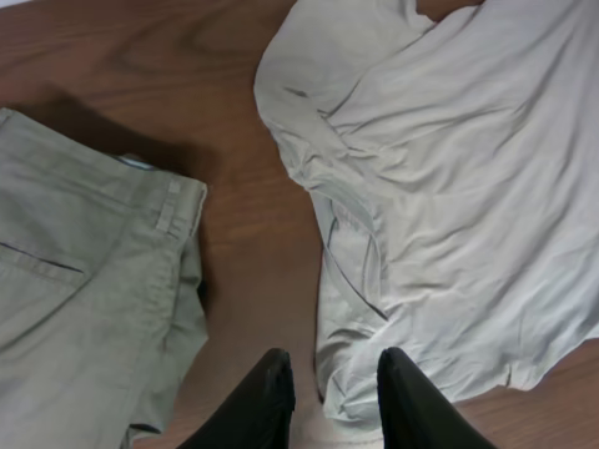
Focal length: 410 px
The depth of the spot at pixel (x=175, y=275) is 37 centimeters.
The depth of the spot at pixel (x=317, y=144) is 48 centimeters.
From where the picture was taken, the spot at pixel (x=383, y=207) is about 47 centimeters away.
Along the camera's viewing axis, the spot at pixel (x=132, y=21) is 50 centimeters out.
From the spot at pixel (x=132, y=21) to the spot at pixel (x=175, y=275) it is 33 centimeters.
